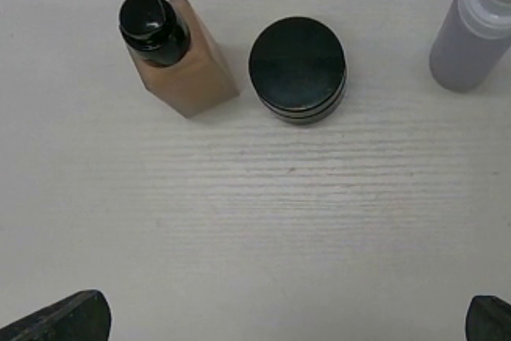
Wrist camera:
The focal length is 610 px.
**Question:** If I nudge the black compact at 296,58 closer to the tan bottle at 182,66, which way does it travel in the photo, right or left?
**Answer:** left

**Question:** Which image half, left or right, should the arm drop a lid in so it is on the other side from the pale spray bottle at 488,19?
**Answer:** left

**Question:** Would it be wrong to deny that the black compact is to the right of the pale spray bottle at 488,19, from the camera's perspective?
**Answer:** no

